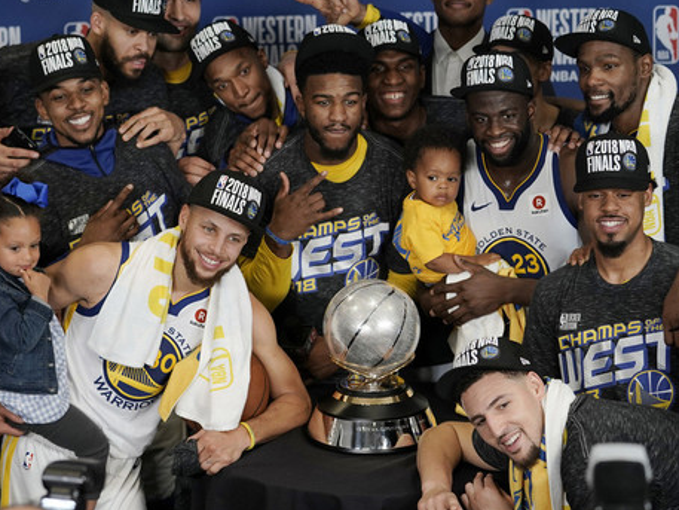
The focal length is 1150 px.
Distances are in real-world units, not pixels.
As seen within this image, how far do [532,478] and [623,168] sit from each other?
1.10 m

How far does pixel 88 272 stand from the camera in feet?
11.8

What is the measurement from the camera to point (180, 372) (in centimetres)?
361

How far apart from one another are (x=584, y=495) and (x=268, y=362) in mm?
1195

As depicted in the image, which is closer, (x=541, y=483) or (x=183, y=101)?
(x=541, y=483)

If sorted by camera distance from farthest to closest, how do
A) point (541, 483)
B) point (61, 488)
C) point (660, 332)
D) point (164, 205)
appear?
point (164, 205) > point (660, 332) > point (541, 483) > point (61, 488)

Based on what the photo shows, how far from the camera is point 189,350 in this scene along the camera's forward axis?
12.1 feet

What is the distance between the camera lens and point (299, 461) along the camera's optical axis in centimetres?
339

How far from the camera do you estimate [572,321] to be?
12.0 ft

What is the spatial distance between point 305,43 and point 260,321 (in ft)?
3.70

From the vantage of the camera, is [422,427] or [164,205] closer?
[422,427]

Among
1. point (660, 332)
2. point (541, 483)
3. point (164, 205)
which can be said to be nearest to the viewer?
point (541, 483)

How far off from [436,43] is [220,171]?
174 centimetres

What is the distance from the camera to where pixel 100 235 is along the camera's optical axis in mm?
3970

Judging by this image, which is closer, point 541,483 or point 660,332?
point 541,483

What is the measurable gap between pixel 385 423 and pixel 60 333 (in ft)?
3.43

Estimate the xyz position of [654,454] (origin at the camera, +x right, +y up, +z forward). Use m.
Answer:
(0.81, -0.51, 3.00)

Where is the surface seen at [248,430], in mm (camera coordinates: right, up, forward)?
(-277, -536, 3507)

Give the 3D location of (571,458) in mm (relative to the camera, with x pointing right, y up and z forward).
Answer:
(592, -521, 2967)

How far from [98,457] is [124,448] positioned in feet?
0.40

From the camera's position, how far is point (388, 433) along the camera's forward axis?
11.3ft

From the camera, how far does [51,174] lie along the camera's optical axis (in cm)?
409

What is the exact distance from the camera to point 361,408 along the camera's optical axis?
3.46m
